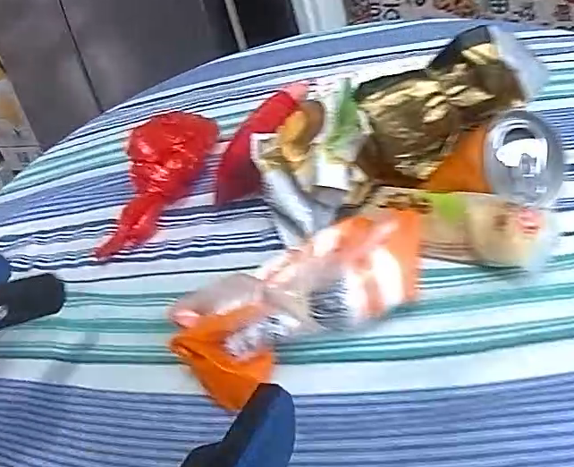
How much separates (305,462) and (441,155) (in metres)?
0.15

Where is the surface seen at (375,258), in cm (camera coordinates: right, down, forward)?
(3.6, 1.0, 22.0)

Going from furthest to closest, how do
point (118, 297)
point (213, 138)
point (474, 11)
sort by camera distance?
point (474, 11), point (213, 138), point (118, 297)

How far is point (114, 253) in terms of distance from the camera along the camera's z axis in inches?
13.79

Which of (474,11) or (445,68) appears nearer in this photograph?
(445,68)

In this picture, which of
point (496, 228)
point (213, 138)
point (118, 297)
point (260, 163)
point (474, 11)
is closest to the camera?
point (496, 228)

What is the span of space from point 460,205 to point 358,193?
4.9cm

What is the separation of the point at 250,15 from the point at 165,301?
58.8 centimetres

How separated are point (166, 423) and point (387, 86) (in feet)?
0.61

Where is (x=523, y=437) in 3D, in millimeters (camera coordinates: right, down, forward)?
(81, 74, 172)

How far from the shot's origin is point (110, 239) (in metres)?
0.35

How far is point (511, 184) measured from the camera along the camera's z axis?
0.772 ft

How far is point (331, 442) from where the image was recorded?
201 millimetres

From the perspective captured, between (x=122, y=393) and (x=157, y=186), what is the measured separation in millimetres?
137

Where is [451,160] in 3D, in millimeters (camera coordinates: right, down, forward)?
(76, -34, 245)

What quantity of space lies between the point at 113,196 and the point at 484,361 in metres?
0.32

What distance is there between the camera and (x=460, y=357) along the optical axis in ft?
0.69

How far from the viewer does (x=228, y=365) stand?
0.21m

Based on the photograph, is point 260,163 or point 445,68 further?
point 260,163

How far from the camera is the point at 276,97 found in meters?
0.38

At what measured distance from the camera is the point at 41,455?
0.24 metres

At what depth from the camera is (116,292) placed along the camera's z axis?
0.32 meters
